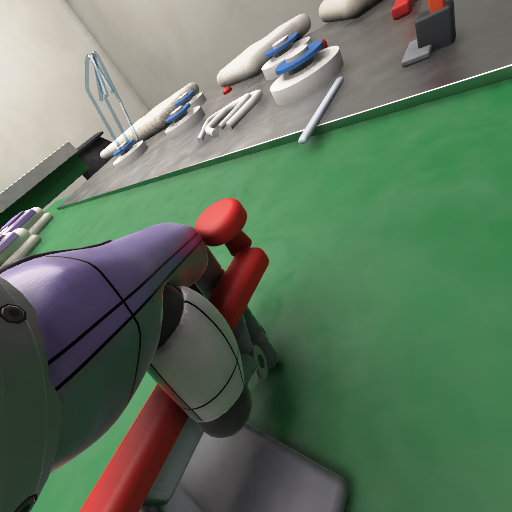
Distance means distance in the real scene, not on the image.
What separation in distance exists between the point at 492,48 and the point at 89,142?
6.501 ft

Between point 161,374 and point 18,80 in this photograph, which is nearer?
point 161,374

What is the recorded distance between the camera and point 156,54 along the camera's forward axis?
216.0 centimetres

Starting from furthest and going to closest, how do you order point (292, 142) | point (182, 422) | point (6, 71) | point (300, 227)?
point (6, 71), point (292, 142), point (300, 227), point (182, 422)

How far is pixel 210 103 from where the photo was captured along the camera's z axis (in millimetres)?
875

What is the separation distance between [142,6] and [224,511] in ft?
8.767

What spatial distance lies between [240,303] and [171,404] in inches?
1.95

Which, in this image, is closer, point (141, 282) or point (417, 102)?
point (141, 282)

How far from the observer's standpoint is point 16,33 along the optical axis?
6.355ft

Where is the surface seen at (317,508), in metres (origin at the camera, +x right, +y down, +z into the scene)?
(0.025, 0.102, 0.113)

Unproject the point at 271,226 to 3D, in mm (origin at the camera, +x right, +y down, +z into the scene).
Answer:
(15, -29, 277)

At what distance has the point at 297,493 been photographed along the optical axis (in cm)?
12.0

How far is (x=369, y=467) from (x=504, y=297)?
102 millimetres

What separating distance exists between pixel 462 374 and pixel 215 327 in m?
0.114

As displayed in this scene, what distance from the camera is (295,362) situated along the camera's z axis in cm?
16.9

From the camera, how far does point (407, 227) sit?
19.2 centimetres

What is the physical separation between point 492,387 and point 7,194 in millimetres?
1757

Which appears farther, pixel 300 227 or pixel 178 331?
pixel 300 227

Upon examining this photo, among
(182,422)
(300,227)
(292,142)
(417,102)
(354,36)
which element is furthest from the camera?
(354,36)

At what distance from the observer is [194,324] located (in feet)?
0.285

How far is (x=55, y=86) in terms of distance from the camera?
83.17 inches

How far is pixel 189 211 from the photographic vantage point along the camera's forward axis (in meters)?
0.411

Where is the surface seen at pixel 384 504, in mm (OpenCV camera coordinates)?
(51, 98, 110)
